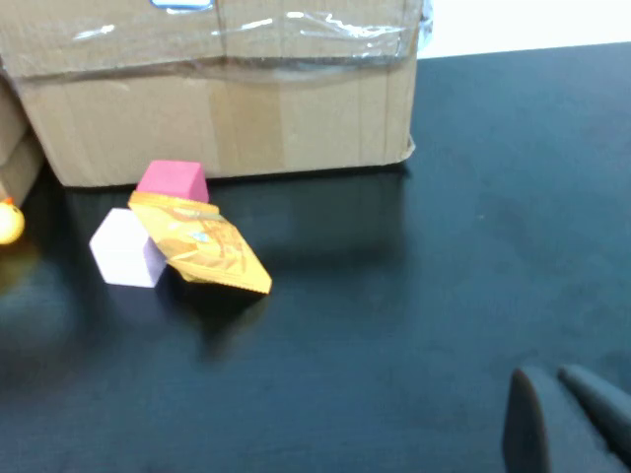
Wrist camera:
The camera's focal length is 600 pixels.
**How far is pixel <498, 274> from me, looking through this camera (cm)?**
39.2

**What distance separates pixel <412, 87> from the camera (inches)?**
16.8

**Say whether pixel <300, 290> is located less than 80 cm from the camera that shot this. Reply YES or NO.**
YES.

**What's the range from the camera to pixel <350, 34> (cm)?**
39.1

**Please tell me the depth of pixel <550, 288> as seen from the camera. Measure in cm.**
38.1

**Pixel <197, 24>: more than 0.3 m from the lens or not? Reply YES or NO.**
YES.

